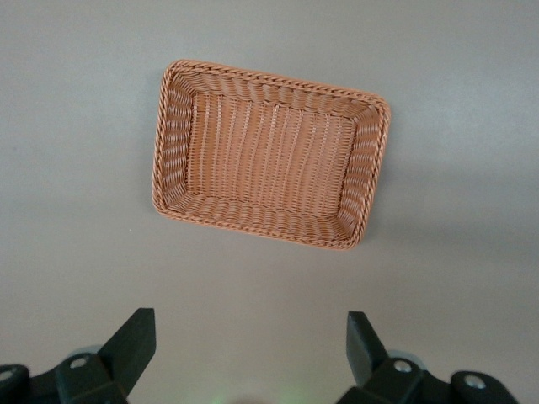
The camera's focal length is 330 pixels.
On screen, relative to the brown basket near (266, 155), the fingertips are lower.
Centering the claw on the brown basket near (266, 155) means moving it 0.0 centimeters to the right and 11.3 centimeters up.
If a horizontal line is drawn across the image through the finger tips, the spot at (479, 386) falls below it.
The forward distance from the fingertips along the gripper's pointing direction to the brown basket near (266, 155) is 40.3 centimeters.
